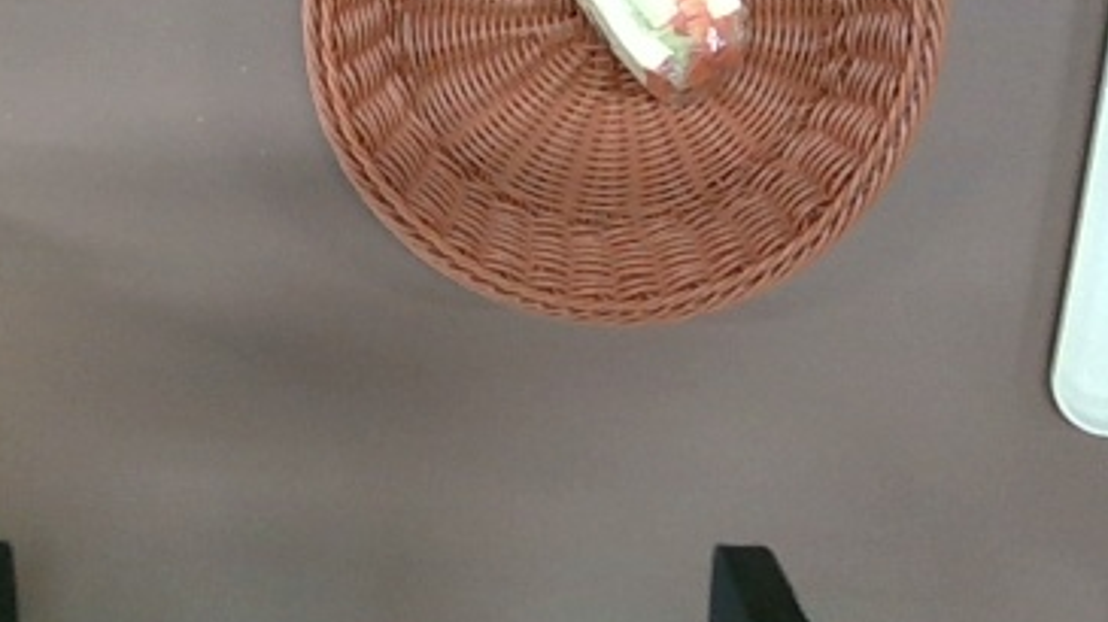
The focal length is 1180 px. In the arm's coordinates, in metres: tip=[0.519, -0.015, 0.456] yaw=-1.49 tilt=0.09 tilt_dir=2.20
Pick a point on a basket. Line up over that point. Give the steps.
Basket: pixel (578, 198)
Spot straight below the gripper: (498, 103)
Offset right in the image ~ 0.040 m
Offset up in the image ~ -0.049 m
Image right, in the arm's axes = (cos(yaw), sin(yaw)) = (cos(-1.49), sin(-1.49)) = (0.081, -0.997)
Image up, in the arm's axes = (-sin(yaw), cos(yaw)) = (0.997, 0.081)
Move = offset right * image right + offset up * image up = 0.040 * (0.081, -0.997) + (-0.049) * (0.997, 0.081) = (-0.046, -0.044) m
New position = tip + move = (0.519, -0.015) + (-0.046, -0.044) = (0.473, -0.059) m
Distance to move = sqrt((-0.046)**2 + (-0.044)**2) = 0.064 m
Lined up before moving (within 0.02 m)? 0.064 >= 0.02, so no
